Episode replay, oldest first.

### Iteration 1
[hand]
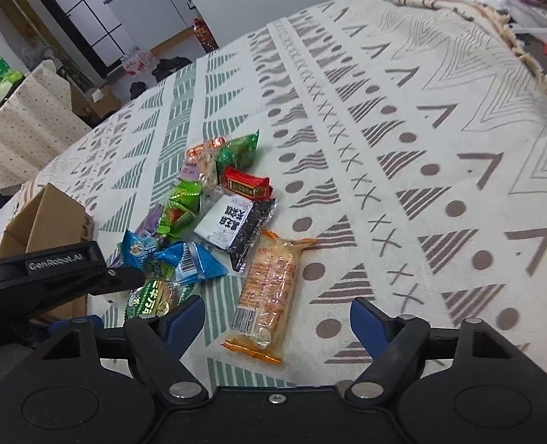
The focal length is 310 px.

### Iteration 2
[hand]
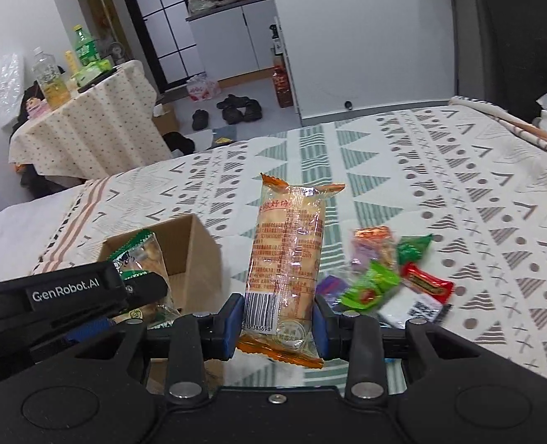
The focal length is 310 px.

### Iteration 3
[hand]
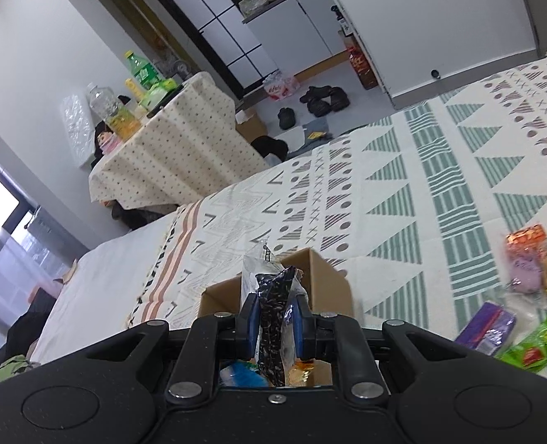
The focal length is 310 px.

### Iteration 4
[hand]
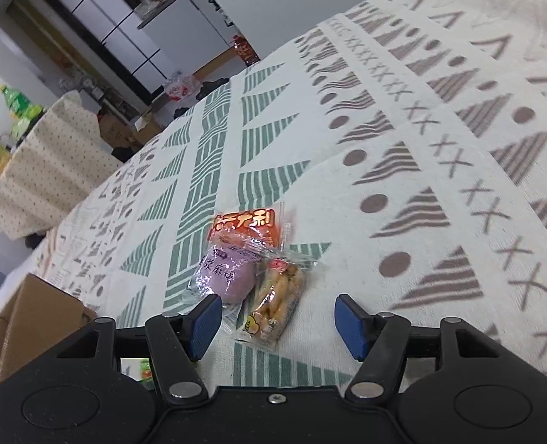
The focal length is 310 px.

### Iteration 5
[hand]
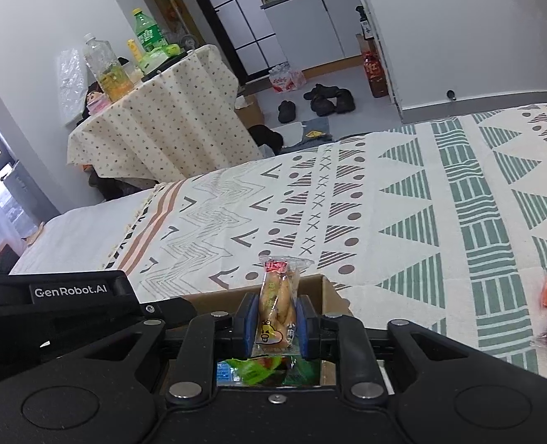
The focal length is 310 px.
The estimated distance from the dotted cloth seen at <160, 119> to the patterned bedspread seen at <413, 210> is 65.9 cm.
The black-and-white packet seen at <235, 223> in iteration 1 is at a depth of 25.5 cm.
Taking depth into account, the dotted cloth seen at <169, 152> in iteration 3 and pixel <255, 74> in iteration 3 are 253.2 cm apart.
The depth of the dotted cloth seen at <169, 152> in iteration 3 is 85.5 cm.
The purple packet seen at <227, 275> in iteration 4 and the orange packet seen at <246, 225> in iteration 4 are 4.0 cm apart.
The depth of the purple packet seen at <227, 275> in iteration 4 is 18.4 cm.
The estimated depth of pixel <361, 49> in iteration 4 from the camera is 29.5 cm.
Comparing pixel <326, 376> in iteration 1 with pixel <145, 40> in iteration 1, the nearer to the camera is pixel <326, 376> in iteration 1.
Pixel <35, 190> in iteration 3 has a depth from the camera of 134.1 cm.
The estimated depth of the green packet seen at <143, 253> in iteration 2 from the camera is 20.6 cm.
